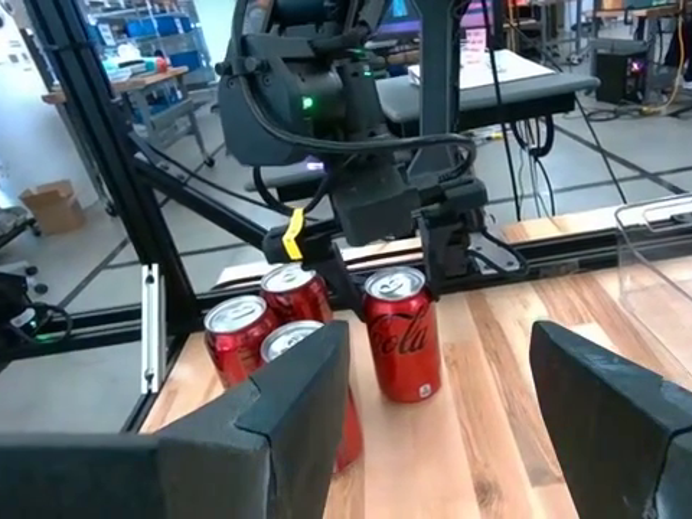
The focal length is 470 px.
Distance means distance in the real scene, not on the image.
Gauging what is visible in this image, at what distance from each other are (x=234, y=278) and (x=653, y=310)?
56.9 centimetres

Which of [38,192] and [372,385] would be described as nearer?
[372,385]

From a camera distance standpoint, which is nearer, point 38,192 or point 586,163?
point 586,163

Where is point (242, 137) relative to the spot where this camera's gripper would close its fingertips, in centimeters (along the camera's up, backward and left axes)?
(9.8, -20.5, 8.8)

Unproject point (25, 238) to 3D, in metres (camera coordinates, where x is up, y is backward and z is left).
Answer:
(0.164, -3.977, 2.531)

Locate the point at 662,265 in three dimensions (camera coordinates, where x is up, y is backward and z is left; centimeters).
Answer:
(-0.8, -56.1, -40.7)

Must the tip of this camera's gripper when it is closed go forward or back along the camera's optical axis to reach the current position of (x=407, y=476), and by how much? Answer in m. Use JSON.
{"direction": "forward", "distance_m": 0.272}

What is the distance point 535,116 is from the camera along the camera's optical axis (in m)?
1.010

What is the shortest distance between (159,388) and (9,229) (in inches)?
151.64

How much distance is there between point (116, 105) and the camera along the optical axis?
52.6cm

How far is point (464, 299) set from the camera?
1.934ft

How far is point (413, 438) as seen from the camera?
41.2 cm

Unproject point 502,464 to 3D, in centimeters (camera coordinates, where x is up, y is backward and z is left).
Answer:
(-16.8, -36.9, -12.8)

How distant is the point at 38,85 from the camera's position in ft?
12.182

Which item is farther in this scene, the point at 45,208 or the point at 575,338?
the point at 45,208

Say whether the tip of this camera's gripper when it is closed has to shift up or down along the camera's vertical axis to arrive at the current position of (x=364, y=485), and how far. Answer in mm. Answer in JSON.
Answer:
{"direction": "down", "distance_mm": 166}

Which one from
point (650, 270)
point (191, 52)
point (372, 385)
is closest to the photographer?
point (372, 385)

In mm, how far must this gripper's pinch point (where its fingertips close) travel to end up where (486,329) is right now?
447

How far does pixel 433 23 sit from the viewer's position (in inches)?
20.26

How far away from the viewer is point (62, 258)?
133.89 inches

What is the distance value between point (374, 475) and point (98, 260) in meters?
3.303

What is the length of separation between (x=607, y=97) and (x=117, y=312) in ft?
15.919

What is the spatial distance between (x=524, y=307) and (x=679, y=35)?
4.742 metres

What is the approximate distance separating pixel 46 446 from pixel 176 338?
24.98 inches

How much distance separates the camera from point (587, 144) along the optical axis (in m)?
3.539

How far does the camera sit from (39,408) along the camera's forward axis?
1.974 meters

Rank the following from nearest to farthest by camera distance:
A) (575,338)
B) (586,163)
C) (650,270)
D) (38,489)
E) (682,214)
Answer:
1. (38,489)
2. (575,338)
3. (650,270)
4. (682,214)
5. (586,163)
